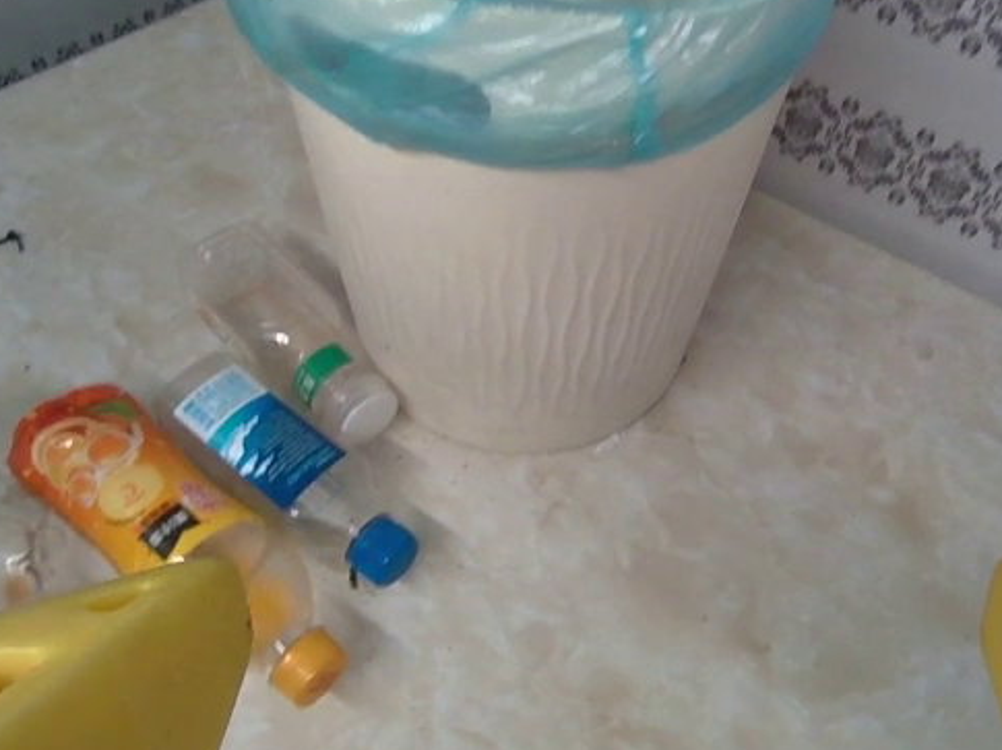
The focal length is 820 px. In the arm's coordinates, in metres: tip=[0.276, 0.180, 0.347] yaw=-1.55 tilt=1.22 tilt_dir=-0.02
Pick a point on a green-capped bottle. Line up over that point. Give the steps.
Green-capped bottle: at (294, 344)
Going straight down, the gripper lands: below the picture
Error right in the picture ≈ -0.154 m
Error up in the picture ≈ 0.266 m
Picture right, in the arm's axes = (cos(yaw), sin(yaw)) = (cos(-1.55), sin(-1.55)) = (0.021, -1.000)
Picture up, in the arm's axes = (-sin(yaw), cos(yaw)) = (1.000, 0.021)
Move = error right × picture right + error up × picture up = -0.154 × (0.021, -1.000) + 0.266 × (1.000, 0.021) = (0.263, 0.160) m
New position = tip + move = (0.276, 0.180) + (0.263, 0.160) = (0.539, 0.340) m
Length of the move = √(0.263² + 0.160²) = 0.308 m
Lined up to begin with (within 0.02 m)? 0.308 ≥ 0.02, so no
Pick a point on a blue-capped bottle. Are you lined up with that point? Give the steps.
Blue-capped bottle: at (284, 457)
Going straight down, the gripper lands: below the picture
Error right in the picture ≈ -0.137 m
Error up in the picture ≈ 0.185 m
Picture right, in the arm's axes = (cos(yaw), sin(yaw)) = (cos(-1.55), sin(-1.55)) = (0.021, -1.000)
Picture up, in the arm's axes = (-sin(yaw), cos(yaw)) = (1.000, 0.021)
Move = error right × picture right + error up × picture up = -0.137 × (0.021, -1.000) + 0.185 × (1.000, 0.021) = (0.182, 0.141) m
New position = tip + move = (0.276, 0.180) + (0.182, 0.141) = (0.458, 0.321) m
Length of the move = √(0.182² + 0.141²) = 0.230 m
Lined up (within 0.02 m)? 0.230 ≥ 0.02, so no
